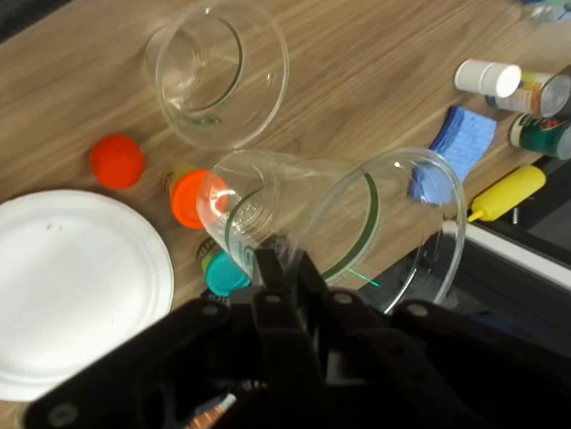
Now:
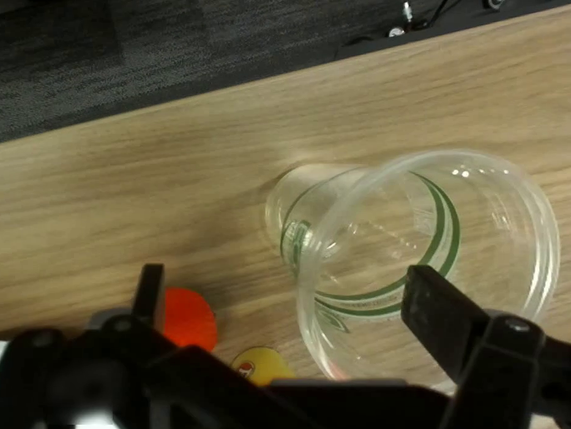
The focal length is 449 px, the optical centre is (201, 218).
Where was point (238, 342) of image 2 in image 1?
[161, 163]
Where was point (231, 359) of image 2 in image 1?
[161, 174]
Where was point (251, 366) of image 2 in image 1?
[172, 173]
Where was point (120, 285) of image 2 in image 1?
[71, 146]
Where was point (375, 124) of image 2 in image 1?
out of view
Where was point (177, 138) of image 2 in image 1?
[73, 33]
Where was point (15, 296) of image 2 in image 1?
[6, 172]
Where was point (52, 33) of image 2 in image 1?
out of view
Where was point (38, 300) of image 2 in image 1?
[22, 171]
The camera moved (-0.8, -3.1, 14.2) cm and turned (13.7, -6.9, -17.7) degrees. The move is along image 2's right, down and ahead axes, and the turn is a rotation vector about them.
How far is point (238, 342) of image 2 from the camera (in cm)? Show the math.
In image 1: (161, 163)
Lens distortion: small
Without the rotation = (161, 163) rotated by (-13.7, 6.9, 17.7) degrees = (217, 268)
Shift in y = 268 - 342 = -74 px
Pixels from centre = 268 - 218 = 50 px
Depth = (focal length * move down - pixels from centre * move ahead) / shift = (449 * (-3.1) - 50 * 14.2) / (-74) = (-1391.9 - 710) / (-74) = -2101.9 / (-74) = 28.4 cm
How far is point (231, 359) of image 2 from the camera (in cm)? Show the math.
In image 1: (161, 174)
Lens distortion: small
Without the rotation = (161, 174) rotated by (-13.7, 6.9, 17.7) degrees = (213, 279)
Shift in y = 279 - 359 = -80 px
Pixels from centre = 279 - 218 = 61 px
Depth = (focal length * move down - pixels from centre * move ahead) / shift = (449 * (-3.1) - 61 * 14.2) / (-80) = (-1391.9 - 866.2) / (-80) = -2258.1 / (-80) = 28.2 cm
